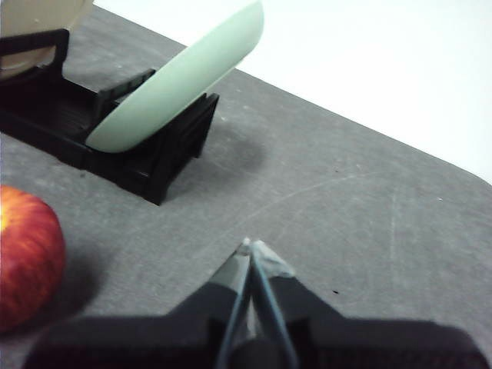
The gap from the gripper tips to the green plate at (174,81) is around 14.6 centimetres.
